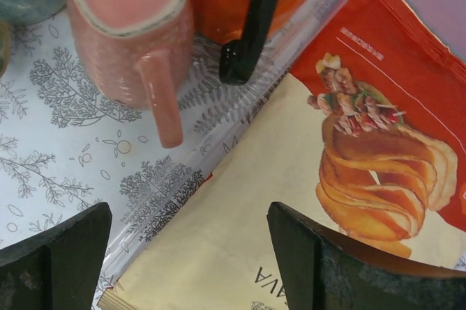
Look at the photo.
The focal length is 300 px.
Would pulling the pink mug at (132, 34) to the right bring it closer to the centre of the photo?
yes
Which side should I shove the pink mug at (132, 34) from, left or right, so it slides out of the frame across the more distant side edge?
left
